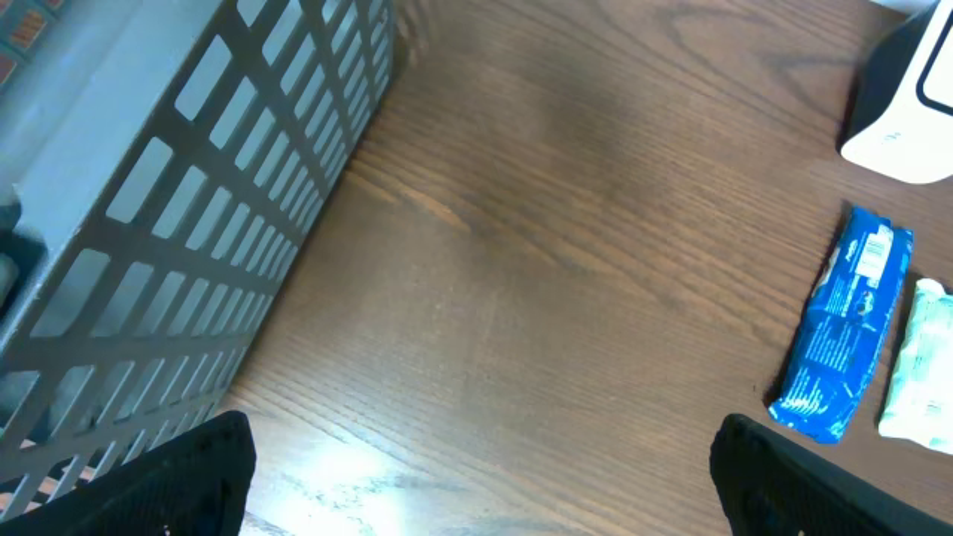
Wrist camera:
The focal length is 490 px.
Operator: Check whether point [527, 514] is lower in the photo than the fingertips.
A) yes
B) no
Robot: A)
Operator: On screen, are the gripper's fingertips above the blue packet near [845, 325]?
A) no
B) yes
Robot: A)
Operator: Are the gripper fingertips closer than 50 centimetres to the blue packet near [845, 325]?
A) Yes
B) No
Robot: A)
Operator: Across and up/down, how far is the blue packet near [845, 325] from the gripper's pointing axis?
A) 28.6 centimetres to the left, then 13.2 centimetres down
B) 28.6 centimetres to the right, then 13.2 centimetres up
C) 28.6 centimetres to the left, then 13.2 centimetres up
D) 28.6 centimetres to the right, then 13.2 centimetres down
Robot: D)
